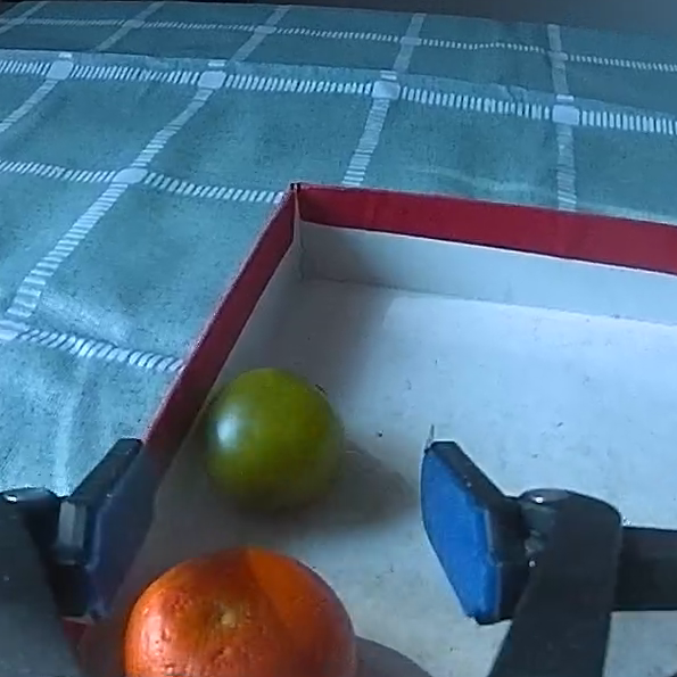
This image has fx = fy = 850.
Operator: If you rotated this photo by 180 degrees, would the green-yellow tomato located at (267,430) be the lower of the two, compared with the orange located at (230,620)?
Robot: Yes
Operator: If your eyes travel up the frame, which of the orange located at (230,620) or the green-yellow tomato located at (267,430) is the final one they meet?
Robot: The green-yellow tomato
